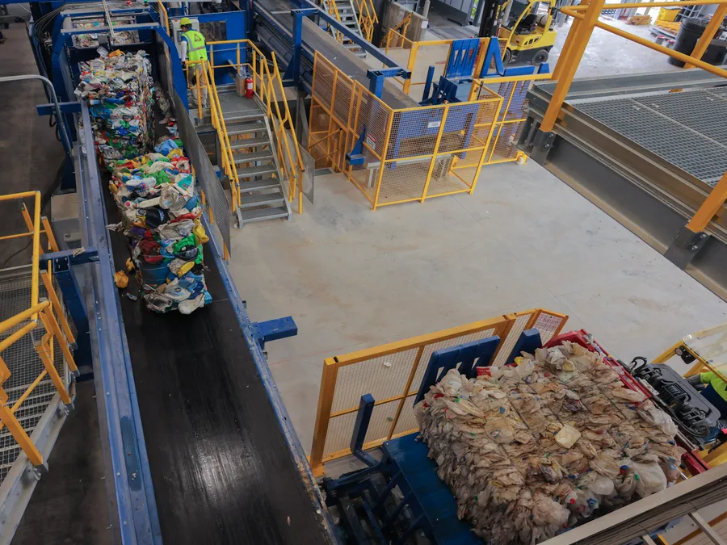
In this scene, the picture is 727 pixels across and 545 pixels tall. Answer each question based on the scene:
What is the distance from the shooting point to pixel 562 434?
3881 millimetres

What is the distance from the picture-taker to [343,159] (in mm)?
10658

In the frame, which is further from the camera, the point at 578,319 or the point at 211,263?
the point at 578,319

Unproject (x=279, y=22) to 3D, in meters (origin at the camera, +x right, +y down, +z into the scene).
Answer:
(-1.94, -5.76, 10.88)

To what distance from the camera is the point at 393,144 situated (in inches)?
354

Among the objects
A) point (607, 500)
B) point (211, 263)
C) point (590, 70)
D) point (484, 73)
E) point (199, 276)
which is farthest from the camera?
point (590, 70)

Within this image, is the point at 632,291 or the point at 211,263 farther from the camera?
the point at 632,291

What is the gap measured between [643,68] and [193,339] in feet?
61.9

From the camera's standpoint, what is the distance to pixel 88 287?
178 inches

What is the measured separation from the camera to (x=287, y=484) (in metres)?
4.43

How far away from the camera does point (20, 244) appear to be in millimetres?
8352

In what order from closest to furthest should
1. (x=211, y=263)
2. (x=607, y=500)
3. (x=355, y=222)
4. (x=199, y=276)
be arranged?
(x=607, y=500), (x=199, y=276), (x=211, y=263), (x=355, y=222)

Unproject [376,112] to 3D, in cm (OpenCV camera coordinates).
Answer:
(25, -297, 881)

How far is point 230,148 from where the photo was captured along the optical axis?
8674mm

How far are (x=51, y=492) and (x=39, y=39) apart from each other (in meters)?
8.91

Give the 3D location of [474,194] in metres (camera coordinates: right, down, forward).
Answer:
(2.45, -1.71, 10.51)

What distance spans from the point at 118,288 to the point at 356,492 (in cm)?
368

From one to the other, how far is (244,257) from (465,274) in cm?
394

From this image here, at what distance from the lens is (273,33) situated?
38.1ft

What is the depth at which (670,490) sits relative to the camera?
83.7 inches

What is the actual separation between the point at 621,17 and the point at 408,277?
68.4 feet

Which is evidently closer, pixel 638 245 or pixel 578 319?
pixel 578 319

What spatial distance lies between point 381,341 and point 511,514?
373 centimetres
